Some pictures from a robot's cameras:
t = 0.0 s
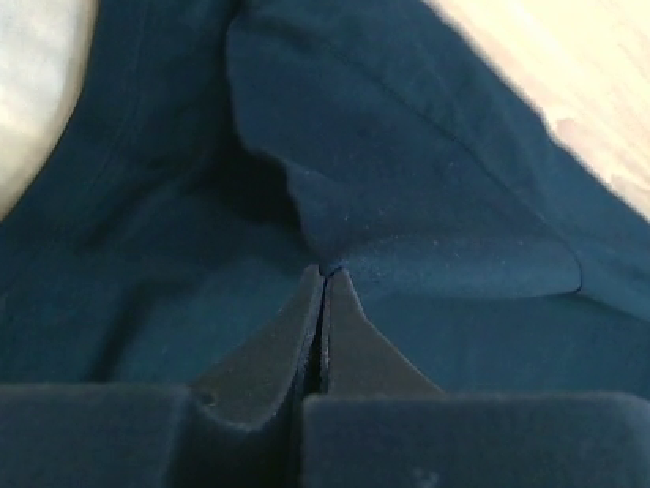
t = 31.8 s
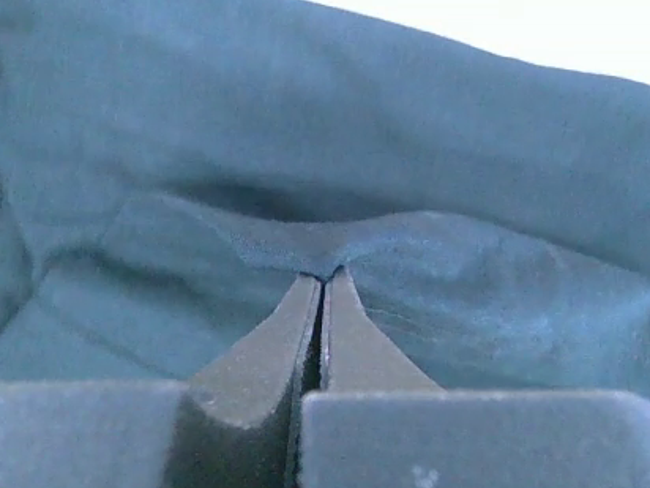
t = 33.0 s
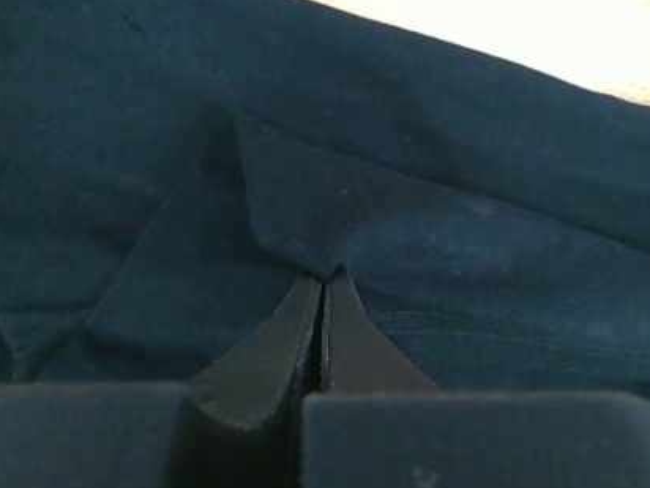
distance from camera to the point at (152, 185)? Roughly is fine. 0.19 meters
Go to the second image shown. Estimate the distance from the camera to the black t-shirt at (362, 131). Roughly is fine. 0.26 meters
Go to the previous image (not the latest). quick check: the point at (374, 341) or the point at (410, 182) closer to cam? The point at (374, 341)
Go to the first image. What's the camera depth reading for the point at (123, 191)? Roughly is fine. 0.26 meters
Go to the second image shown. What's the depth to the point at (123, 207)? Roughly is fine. 0.24 meters
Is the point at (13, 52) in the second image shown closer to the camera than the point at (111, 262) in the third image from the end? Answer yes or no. Yes
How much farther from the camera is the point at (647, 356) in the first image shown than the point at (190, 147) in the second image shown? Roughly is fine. 0.41 meters
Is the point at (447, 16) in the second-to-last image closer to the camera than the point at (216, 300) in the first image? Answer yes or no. Yes
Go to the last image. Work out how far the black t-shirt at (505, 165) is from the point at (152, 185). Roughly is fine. 0.12 meters
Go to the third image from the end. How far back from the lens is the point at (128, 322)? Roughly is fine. 0.28 meters
